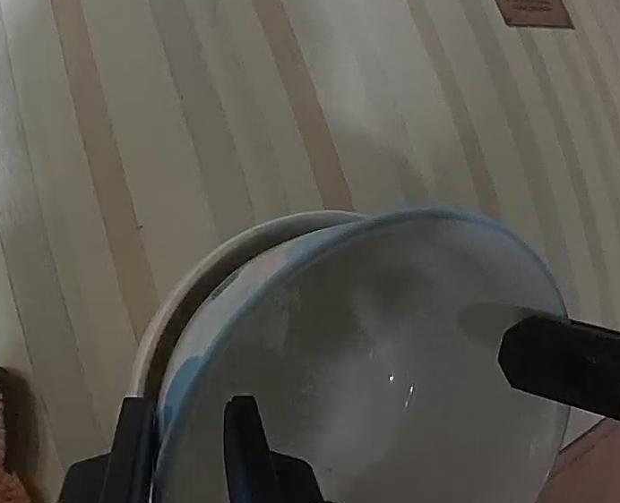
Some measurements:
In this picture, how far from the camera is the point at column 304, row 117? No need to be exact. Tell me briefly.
The point at column 304, row 117 has a depth from the camera of 9 in.
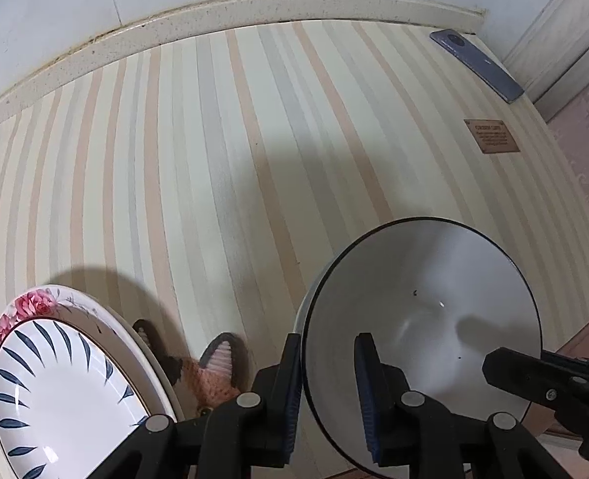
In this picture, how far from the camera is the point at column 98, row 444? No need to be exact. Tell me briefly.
The point at column 98, row 444 has a depth from the camera of 6 in.
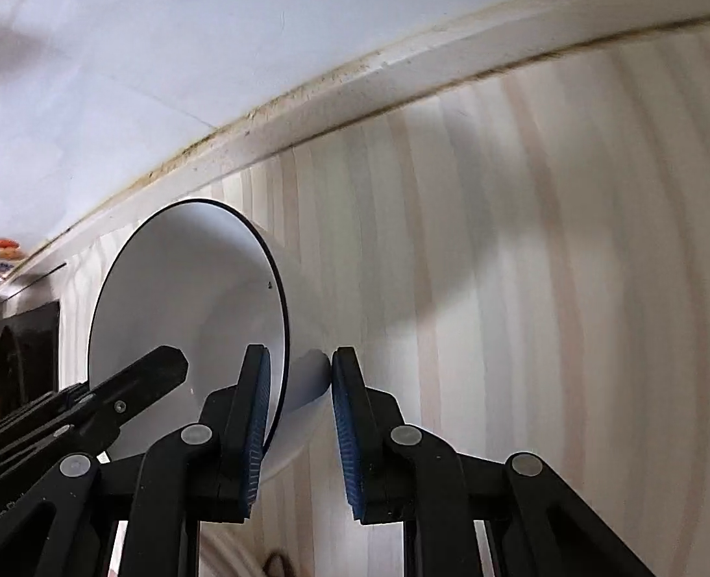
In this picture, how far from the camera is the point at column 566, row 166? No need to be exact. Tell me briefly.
The point at column 566, row 166 has a depth from the camera of 8 in.
